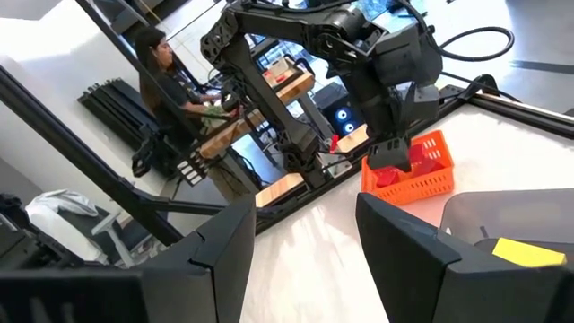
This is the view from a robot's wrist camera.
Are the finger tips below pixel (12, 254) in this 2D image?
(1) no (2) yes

1

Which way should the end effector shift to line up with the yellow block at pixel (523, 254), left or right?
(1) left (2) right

2

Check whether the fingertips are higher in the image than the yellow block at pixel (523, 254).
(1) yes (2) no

1

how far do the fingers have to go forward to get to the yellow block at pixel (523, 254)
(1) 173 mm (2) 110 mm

1

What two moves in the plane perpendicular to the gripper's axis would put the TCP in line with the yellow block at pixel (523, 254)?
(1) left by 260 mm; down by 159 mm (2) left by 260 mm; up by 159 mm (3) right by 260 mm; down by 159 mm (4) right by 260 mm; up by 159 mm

3

